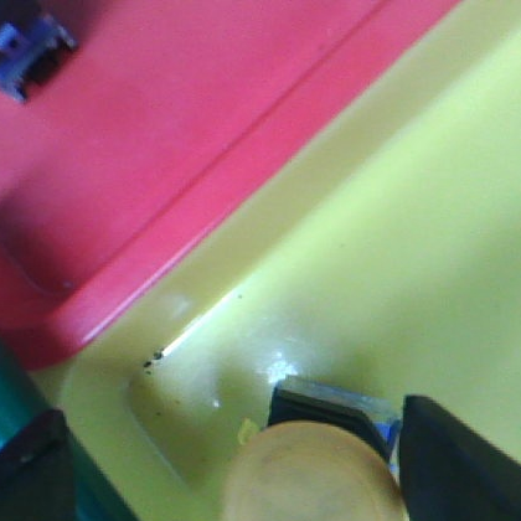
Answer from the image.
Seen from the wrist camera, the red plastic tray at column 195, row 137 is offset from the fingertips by 1.5 cm to the left.
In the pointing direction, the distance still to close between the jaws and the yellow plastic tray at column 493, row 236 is 8.8 cm.
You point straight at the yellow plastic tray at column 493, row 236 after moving 7.9 cm to the right and 1.7 cm up.
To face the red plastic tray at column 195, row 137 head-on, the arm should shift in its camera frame up.
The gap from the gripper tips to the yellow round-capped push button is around 1.6 cm.
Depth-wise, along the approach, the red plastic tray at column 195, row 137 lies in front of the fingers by 11.4 cm.
